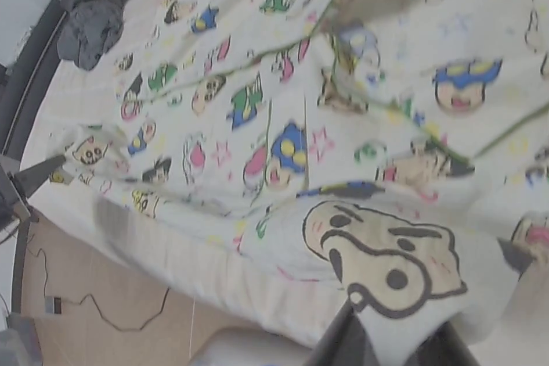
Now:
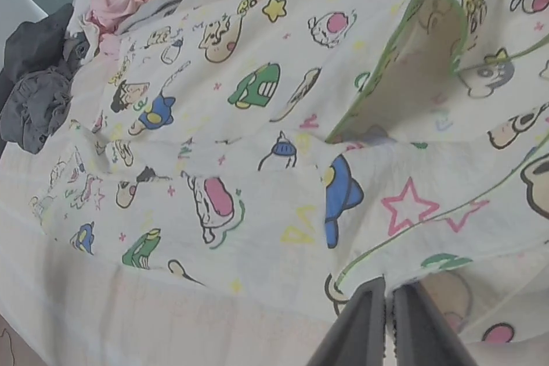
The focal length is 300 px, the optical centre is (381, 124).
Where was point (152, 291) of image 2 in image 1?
[191, 138]
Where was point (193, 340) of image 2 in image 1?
[216, 165]
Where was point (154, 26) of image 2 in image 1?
out of view
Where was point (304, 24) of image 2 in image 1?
out of view
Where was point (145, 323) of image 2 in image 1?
[182, 163]
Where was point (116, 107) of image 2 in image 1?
[168, 20]
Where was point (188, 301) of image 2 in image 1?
[217, 139]
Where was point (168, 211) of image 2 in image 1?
[210, 81]
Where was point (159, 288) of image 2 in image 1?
[197, 135]
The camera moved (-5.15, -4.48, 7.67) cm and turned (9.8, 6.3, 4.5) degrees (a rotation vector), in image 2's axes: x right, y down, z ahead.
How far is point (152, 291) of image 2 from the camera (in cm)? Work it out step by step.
Match in image 1: (191, 138)
Lens distortion: too large to triangulate
Depth by eye ≈ 16.5 cm
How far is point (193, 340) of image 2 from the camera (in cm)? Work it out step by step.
Match in image 1: (216, 165)
Lens distortion: too large to triangulate
Depth by eye ≈ 14.3 cm
